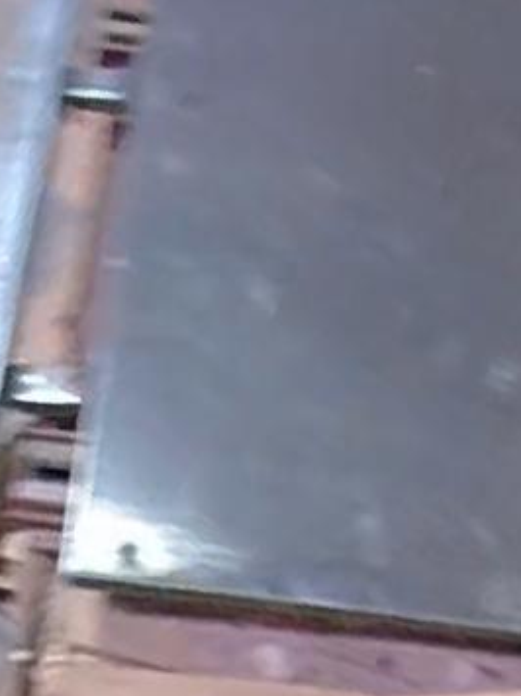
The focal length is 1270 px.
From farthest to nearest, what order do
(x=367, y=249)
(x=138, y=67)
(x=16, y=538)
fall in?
(x=138, y=67), (x=367, y=249), (x=16, y=538)

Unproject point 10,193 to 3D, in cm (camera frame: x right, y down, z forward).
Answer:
(-18.0, -11.2, 91.4)

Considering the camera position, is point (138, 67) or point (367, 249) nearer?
point (367, 249)

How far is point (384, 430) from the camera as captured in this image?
819 millimetres

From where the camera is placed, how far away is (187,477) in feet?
2.561

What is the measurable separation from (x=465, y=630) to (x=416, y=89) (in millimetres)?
499

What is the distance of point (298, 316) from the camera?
0.862 metres

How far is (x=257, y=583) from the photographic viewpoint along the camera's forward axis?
2.491 ft

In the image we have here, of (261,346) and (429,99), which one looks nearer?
(261,346)

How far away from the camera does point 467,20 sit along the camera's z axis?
1097 millimetres

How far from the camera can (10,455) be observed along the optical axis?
0.823 meters

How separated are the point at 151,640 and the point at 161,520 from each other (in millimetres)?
84

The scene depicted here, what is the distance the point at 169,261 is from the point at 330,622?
0.266m

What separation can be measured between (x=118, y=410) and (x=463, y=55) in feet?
1.572

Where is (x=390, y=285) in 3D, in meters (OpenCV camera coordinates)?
(0.087, -0.042, 0.883)

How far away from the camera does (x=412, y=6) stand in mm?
1118

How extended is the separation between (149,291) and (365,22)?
392 millimetres

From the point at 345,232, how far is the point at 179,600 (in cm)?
29.0

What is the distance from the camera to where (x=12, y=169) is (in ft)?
3.027

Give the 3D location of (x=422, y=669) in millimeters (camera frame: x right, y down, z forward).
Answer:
(103, 205, 813)

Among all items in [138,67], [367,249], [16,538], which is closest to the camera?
[16,538]

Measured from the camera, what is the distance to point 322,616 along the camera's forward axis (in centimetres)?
80.3
